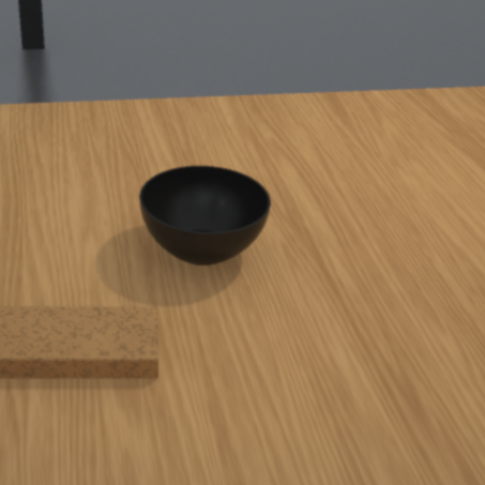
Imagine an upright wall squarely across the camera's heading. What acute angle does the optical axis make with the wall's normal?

34 deg

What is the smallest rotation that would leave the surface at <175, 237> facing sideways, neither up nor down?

9 deg

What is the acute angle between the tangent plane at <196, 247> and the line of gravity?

17 deg

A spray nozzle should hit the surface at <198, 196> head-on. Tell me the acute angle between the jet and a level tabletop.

29 deg

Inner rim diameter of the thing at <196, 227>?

9.3 centimeters

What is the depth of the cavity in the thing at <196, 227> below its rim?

4.4 centimeters

